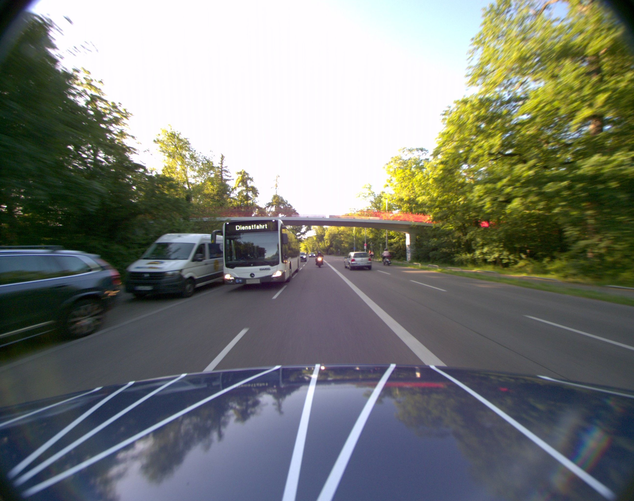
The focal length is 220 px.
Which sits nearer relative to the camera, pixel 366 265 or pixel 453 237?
pixel 366 265

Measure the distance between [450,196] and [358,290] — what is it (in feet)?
66.4

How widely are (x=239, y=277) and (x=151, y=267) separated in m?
2.96

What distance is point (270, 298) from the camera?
8184 millimetres

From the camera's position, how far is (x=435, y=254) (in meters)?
24.6

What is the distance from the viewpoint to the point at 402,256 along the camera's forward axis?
34.4 meters

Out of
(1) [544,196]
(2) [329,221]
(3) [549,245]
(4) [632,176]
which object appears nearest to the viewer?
(4) [632,176]

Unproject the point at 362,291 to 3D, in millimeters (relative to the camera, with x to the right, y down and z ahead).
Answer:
(1775, 1532, 8940)

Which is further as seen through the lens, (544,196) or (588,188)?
(544,196)

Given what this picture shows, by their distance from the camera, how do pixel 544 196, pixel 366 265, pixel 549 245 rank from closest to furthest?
1. pixel 544 196
2. pixel 366 265
3. pixel 549 245

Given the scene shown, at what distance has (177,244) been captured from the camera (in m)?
8.98

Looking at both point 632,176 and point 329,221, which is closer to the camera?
point 632,176

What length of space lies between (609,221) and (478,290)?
18.0 ft

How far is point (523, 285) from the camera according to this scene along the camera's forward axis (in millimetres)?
8901

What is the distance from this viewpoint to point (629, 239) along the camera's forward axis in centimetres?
880

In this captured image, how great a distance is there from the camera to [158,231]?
14830mm

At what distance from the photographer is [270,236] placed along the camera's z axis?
30.3 feet

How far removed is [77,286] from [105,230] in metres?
8.37

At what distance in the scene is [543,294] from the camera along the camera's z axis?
743 centimetres

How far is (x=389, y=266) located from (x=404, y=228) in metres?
12.1

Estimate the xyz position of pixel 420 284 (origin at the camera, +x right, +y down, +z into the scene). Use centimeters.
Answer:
(471, 143, 1021)

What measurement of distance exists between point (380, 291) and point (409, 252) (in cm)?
2455

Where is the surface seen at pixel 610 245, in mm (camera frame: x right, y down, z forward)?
(13177, -313, 10041)
